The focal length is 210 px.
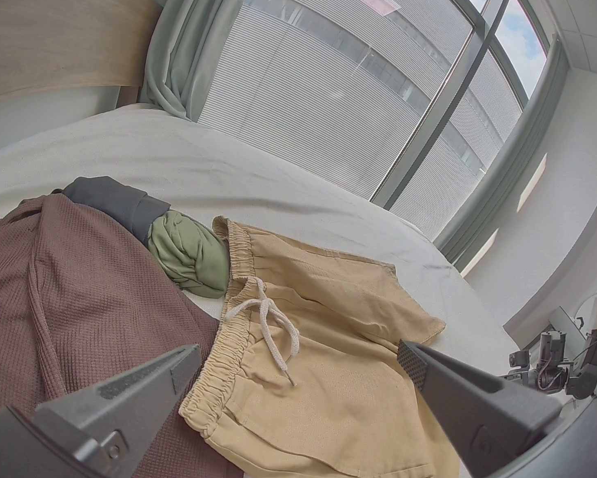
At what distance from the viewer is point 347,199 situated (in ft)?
3.41

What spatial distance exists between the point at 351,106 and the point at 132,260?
4.383ft

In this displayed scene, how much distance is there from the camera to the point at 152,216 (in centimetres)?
22.8

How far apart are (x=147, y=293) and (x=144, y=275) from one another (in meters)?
0.02

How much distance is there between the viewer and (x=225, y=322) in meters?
0.21

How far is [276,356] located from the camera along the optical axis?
207 mm

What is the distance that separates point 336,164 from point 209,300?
1.26 m

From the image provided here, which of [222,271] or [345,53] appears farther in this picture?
[345,53]

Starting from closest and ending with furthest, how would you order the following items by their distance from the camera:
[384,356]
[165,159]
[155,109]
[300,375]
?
1. [300,375]
2. [384,356]
3. [165,159]
4. [155,109]

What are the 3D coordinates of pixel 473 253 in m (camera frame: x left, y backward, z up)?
(-1.698, -1.689, -0.142)

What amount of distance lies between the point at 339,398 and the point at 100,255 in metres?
0.29

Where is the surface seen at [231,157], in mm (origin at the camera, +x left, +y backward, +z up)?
(230, -679, 280)

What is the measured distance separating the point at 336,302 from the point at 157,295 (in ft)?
0.69

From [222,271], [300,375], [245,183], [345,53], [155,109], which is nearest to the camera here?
[300,375]

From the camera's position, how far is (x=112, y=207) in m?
0.19

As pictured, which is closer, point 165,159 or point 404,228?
point 165,159

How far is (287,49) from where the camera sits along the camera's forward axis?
2.895ft

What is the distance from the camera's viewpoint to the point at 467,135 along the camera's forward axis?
122.0 centimetres

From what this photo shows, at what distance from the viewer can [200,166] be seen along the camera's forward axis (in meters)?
0.50

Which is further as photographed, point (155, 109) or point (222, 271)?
point (155, 109)

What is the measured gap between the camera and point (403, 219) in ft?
4.83

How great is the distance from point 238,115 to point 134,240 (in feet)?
3.57

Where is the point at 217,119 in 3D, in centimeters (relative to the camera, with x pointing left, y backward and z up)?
(43.9, -101.9, 65.1)
